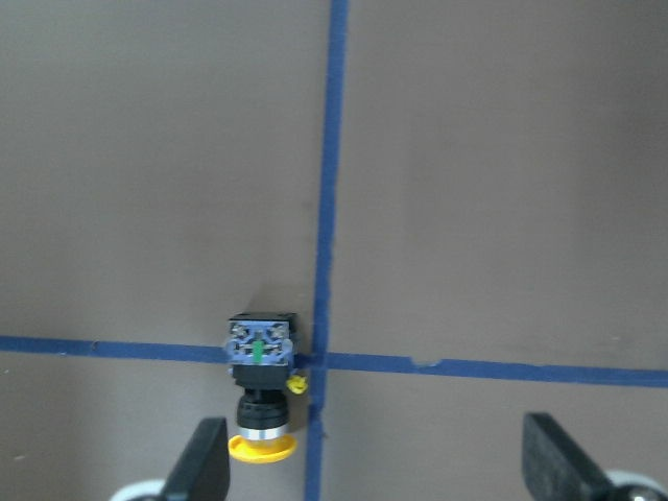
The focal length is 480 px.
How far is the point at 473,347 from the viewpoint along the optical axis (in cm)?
27.6

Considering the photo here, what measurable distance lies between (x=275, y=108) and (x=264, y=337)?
12.9cm

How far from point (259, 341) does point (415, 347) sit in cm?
8.9

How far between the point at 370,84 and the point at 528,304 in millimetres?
152

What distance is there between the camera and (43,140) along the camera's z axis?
0.290 metres

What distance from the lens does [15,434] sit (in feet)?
0.992

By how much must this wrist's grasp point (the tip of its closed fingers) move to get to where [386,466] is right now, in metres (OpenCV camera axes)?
(0.018, 0.068, 0.124)

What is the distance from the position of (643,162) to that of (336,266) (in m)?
0.177

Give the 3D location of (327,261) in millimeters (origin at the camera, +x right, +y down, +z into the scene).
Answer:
(-5, 5, 280)

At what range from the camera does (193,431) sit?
293 millimetres

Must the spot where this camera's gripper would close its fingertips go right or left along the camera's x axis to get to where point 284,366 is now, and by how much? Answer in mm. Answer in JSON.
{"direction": "left", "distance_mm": 39}

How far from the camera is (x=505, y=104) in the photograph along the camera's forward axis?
10.48 inches

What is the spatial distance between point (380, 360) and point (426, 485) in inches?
3.10

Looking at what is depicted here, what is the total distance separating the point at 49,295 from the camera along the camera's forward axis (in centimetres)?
29.5

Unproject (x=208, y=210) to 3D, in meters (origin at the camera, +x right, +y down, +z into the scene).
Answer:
(-0.074, -0.025, 0.284)

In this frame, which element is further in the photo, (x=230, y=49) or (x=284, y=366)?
(x=230, y=49)

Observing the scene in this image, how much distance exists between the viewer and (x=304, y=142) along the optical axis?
27.7cm

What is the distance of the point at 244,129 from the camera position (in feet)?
0.916

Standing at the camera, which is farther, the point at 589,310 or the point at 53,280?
the point at 53,280

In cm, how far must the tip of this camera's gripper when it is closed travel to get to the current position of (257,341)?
11.2

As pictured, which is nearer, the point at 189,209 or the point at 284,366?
the point at 284,366

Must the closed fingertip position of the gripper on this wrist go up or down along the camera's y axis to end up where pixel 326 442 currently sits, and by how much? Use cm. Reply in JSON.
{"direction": "down", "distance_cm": 5.4}

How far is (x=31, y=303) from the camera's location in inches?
11.67

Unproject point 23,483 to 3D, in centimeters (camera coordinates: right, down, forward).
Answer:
(-19.7, 14.6, 30.4)

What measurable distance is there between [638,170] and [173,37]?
0.271 m
